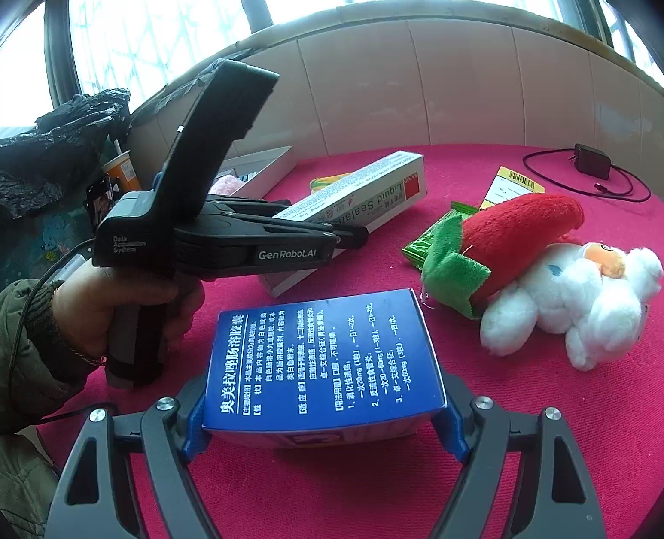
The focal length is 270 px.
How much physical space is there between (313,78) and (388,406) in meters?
0.506

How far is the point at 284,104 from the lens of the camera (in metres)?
0.432

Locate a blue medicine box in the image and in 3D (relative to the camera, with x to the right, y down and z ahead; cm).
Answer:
(323, 361), at (-0.3, 3.0, 8.3)

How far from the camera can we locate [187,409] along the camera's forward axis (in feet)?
0.226

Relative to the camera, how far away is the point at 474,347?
4.96 inches

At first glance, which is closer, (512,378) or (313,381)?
(313,381)

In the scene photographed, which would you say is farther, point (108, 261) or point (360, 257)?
point (360, 257)

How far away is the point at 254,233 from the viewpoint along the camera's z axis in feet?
0.371

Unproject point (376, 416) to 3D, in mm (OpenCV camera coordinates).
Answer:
(13, 43, 69)

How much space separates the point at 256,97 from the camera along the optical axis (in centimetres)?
9.5

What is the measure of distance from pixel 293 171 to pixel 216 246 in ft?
1.284

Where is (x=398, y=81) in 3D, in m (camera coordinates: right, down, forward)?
(0.118, -0.329, 0.366)

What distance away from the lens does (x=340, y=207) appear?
0.186 meters

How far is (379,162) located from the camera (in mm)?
217

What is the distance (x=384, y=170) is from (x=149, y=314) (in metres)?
0.199

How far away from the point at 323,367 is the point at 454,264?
0.080 metres

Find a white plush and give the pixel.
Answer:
(586,300)

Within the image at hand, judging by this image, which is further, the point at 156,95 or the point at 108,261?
the point at 156,95

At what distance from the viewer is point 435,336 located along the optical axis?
0.455ft
